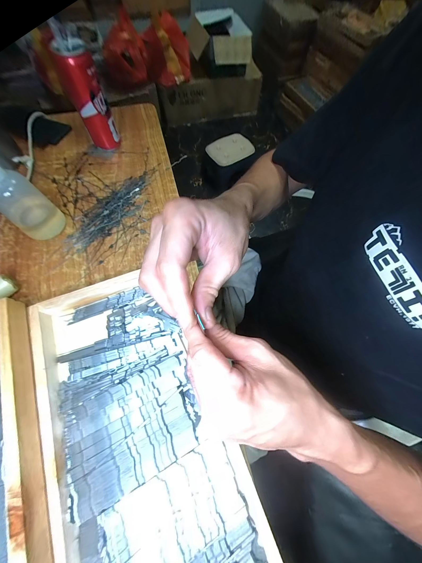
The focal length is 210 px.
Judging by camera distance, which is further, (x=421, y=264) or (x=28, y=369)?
(x=28, y=369)

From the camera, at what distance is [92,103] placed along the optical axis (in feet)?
1.170

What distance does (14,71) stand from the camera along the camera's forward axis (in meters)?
1.296

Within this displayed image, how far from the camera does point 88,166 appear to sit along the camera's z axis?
426 mm

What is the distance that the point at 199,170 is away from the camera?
4.590ft

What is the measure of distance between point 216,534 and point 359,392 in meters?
0.221

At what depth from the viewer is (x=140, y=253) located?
1.148ft

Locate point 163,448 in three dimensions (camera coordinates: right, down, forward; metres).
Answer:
(-0.054, 0.190, 0.236)

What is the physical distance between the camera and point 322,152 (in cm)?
26.0

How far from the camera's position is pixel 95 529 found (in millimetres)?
214

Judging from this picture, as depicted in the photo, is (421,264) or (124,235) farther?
(124,235)

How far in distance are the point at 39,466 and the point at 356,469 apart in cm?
29.4

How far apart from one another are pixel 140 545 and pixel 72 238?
40.4 cm

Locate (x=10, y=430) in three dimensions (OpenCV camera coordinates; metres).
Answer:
(-0.201, 0.150, 0.209)

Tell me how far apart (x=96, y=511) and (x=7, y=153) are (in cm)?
60.0

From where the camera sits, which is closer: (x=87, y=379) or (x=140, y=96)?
(x=87, y=379)

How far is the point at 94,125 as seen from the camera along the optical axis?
39.7cm

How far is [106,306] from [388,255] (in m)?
0.341

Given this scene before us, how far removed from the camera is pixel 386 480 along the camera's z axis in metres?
0.175

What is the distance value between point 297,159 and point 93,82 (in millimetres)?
358

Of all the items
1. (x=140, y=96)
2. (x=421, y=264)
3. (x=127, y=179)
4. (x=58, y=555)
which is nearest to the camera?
(x=421, y=264)

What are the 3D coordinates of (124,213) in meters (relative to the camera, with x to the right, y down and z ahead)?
(-0.157, -0.124, 0.378)

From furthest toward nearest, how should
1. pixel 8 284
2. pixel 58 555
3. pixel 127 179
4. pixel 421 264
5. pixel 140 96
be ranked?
pixel 140 96 → pixel 127 179 → pixel 8 284 → pixel 58 555 → pixel 421 264
